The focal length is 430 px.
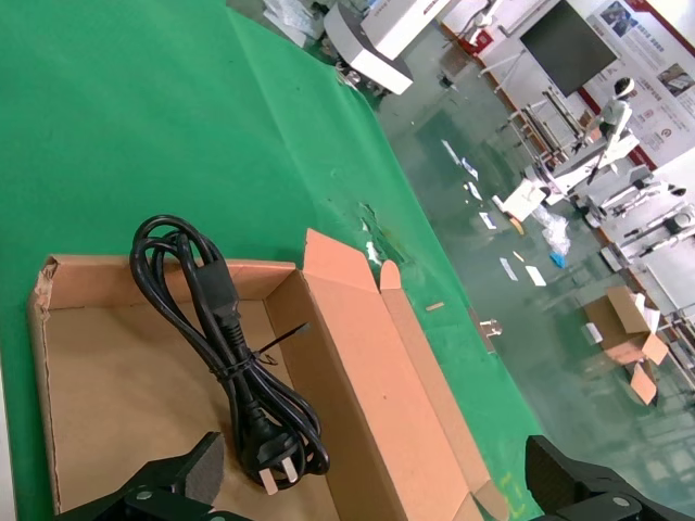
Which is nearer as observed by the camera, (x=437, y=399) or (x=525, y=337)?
(x=437, y=399)

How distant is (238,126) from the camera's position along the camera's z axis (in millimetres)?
488

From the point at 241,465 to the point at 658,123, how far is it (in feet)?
20.23

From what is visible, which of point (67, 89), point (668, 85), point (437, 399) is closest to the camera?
point (67, 89)

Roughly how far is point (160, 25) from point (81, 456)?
46.0cm

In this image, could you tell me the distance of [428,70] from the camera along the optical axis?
4.25 m

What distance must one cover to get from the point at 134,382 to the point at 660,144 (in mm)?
6131

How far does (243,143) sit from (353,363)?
281 millimetres

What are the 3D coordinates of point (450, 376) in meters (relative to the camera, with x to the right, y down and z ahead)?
(0.123, 0.138, 0.521)

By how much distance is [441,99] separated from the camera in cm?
399.7

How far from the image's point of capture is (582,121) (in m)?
4.90

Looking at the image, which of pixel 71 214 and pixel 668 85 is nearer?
pixel 71 214

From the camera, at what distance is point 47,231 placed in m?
0.28

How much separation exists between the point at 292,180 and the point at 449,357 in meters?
0.29

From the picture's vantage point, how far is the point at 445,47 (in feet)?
17.47

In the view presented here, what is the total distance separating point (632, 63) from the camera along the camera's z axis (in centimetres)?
503.1

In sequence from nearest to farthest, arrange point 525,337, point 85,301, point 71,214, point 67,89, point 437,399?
point 85,301, point 71,214, point 67,89, point 437,399, point 525,337

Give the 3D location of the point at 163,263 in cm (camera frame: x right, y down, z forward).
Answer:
(-11.4, 0.0, 25.9)

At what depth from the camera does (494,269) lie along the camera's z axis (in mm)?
2784

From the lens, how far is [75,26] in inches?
15.43

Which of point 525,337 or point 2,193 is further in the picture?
point 525,337

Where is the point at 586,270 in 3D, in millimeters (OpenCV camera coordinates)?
(2390, 71, 4262)

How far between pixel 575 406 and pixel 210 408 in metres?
2.74
